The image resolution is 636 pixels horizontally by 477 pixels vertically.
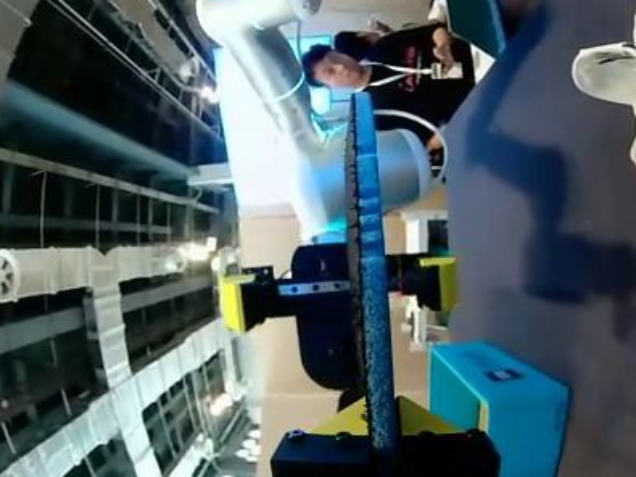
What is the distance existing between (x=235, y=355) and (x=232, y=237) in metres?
2.357

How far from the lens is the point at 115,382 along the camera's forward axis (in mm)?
3685

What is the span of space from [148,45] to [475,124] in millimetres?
5795

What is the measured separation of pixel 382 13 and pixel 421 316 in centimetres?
219.1

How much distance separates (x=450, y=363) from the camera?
58.1 cm

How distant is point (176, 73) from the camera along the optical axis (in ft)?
17.524

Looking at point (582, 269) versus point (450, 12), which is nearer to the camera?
point (582, 269)

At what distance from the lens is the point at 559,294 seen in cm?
41.5

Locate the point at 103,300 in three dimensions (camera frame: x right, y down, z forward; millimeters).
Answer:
(-2890, 720, 3823)

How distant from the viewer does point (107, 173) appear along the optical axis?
4.481 metres

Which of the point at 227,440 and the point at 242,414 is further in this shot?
the point at 242,414

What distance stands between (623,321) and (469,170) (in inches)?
25.02

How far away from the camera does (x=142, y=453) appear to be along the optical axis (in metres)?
3.702

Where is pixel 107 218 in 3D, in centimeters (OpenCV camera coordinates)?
(-322.8, -36.5, 444.5)

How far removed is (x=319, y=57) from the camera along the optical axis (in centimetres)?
127.9

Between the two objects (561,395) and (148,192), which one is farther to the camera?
(148,192)

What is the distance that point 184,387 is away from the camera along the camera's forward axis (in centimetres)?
530.2
